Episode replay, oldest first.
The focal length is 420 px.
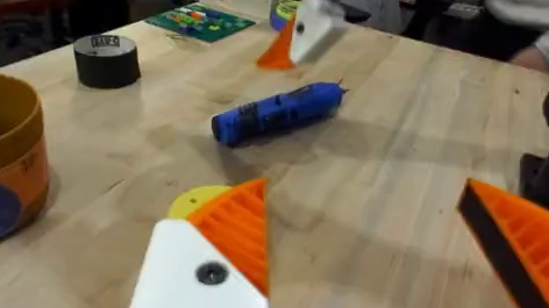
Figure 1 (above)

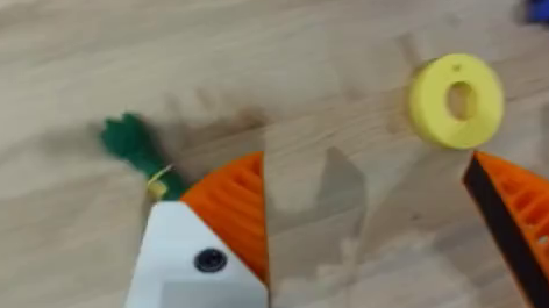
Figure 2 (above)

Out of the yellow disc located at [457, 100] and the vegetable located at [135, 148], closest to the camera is the vegetable.
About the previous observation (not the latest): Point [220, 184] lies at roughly 45.0 centimeters from the camera.
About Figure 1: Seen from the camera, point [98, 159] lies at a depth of 46.1 centimeters.
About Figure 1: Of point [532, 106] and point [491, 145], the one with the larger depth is point [532, 106].
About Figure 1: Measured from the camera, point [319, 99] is 56.5 centimeters away.
